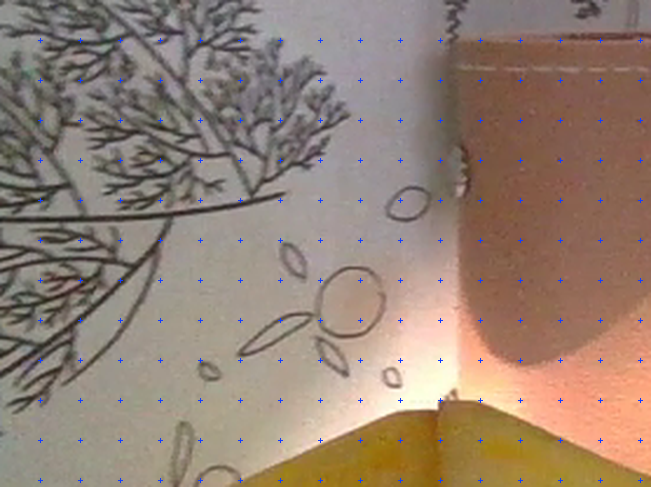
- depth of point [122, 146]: 96 mm
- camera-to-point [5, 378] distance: 95 mm
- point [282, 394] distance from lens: 110 mm
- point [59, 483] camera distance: 100 mm
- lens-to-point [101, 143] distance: 95 mm
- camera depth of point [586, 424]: 112 mm
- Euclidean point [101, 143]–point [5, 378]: 25 mm
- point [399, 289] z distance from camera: 114 mm
